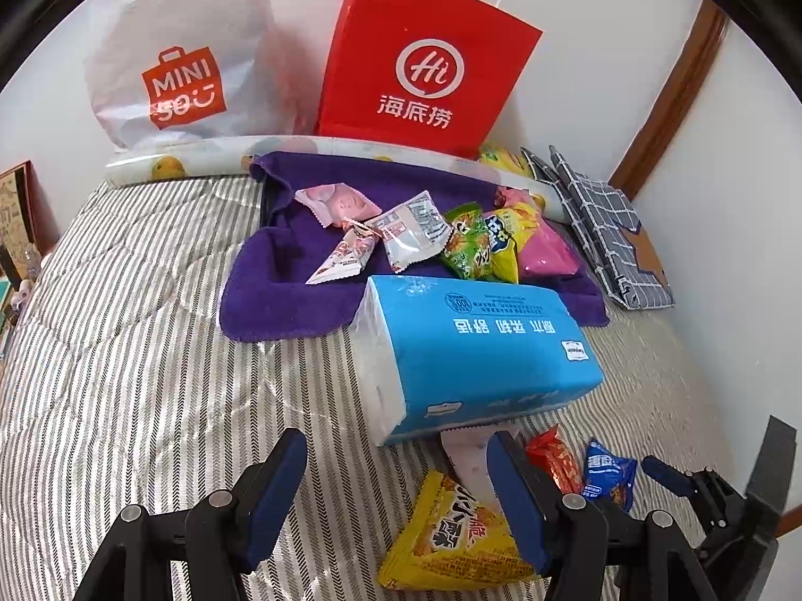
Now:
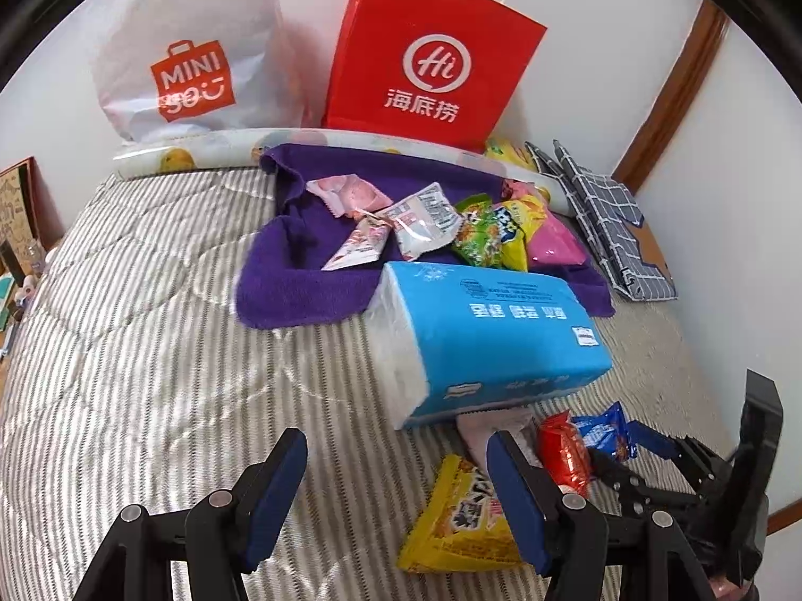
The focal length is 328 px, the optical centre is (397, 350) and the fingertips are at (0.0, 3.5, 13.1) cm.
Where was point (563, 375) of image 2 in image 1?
[551, 390]
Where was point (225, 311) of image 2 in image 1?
[211, 323]
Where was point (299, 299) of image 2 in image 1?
[283, 313]
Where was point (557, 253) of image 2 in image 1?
[549, 262]
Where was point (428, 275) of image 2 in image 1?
[411, 289]
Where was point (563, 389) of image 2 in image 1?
[552, 403]
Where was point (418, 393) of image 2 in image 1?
[397, 412]
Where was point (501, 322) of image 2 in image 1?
[486, 337]
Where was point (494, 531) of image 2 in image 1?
[472, 551]
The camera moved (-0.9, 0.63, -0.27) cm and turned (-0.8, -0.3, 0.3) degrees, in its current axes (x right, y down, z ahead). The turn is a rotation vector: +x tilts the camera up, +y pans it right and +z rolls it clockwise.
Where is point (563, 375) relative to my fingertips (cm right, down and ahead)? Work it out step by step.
In image 1: (551, 390)
Lens distortion: too large to triangulate
Estimated depth ≈ 18.1 cm
Right of the camera ≈ 10.1 cm
Down from the camera ≈ 1.5 cm
From the fingertips = (right, down, depth) − fingertips = (10.1, 1.5, 18.1) − (0.0, 3.5, 13.1) = (10.1, -2.0, 5.0) cm
Is that point where the fingertips would close? no
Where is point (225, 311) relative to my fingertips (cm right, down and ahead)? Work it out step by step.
In image 1: (211, 323)
Lens distortion: too large to triangulate
Estimated depth ≈ 20.0 cm
Right of the camera ≈ -11.7 cm
Down from the camera ≈ -2.7 cm
From the fingertips = (right, down, depth) − fingertips = (-11.7, -2.7, 20.0) − (0.0, 3.5, 13.1) = (-11.7, -6.2, 6.9) cm
Is that point where the fingertips would close? no
